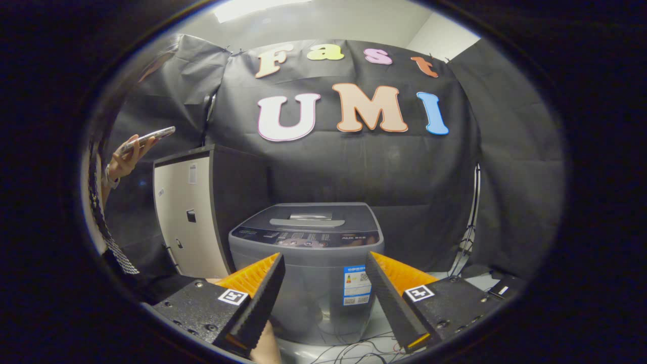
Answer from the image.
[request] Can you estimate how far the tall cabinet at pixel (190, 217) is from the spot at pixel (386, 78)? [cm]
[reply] 109.7 centimeters
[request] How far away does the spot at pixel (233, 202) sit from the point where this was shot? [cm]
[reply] 37.5 centimeters
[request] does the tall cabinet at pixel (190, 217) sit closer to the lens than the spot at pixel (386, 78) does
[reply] yes
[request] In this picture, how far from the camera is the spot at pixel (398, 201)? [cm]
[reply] 68.1 centimeters
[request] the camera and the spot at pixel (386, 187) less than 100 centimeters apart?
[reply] yes
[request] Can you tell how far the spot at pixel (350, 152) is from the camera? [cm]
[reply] 67.7 centimeters
